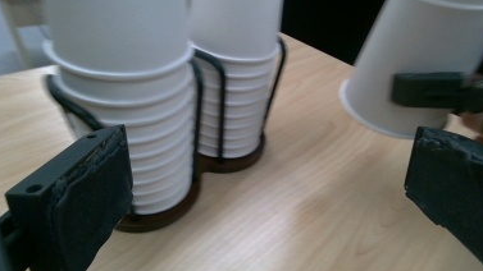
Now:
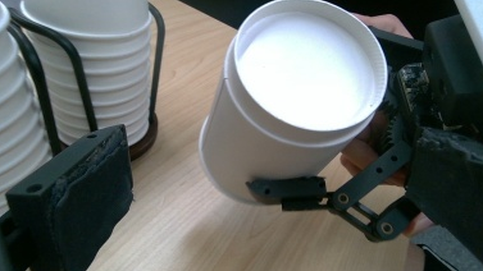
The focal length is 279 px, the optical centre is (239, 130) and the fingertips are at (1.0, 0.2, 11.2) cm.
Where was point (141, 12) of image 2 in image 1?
[273, 41]
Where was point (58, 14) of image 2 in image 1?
[215, 42]
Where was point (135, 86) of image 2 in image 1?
[258, 103]
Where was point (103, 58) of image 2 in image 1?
[241, 77]
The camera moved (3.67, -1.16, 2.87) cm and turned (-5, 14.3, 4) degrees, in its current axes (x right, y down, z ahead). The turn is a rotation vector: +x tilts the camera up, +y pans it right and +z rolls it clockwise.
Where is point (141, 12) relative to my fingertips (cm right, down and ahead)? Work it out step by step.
Same point in image 1: (273, 41)
Lens distortion: small
Corrected for the turn = (273, 41) rotated by (5, -14.3, -4) degrees = (196, 13)
Parallax in x = 196 - 141 = 55 px
Pixels from centre = 196 - 239 = -43 px
Depth = (focal length × move right - pixels from centre × move ahead) / parallax = (279 × 3.67 - (-43) × 2.87) / 55 = (1023.93 - (-123.41)) / 55 = 1147.34 / 55 = 20.9 cm
Right of the camera = (x - centre x) × depth / focal length = (141 - 239) × 20.9 / 279 = -7.3 cm
Down from the camera = (y - centre y) × depth / focal length = (12 - 130) × 20.9 / 279 = -8.8 cm
From the fingertips = (right, down, depth) - fingertips = (-7.3, -8.8, 20.9) - (1.0, 0.2, 11.2) = (-8.3, -9.0, 9.7) cm
Between the fingers? no
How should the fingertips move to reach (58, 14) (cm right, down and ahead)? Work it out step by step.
Same point in image 1: (215, 42)
Lens distortion: small
Corrected for the turn = (215, 42) rotated by (5, -14.3, -4) degrees = (132, 13)
Parallax in x = 132 - 58 = 74 px
Pixels from centre = 132 - 239 = -107 px
Depth = (focal length × move right - pixels from centre × move ahead) / parallax = (279 × 3.67 - (-107) × 2.87) / 74 = (1023.93 - (-307.09)) / 74 = 1331.02 / 74 = 18.0 cm
Right of the camera ≈ -11.8 cm
Down from the camera ≈ -7.6 cm
From the fingertips = (right, down, depth) - fingertips = (-11.8, -7.6, 18.0) - (1.0, 0.2, 11.2) = (-12.8, -7.8, 6.8) cm
Between the fingers? no
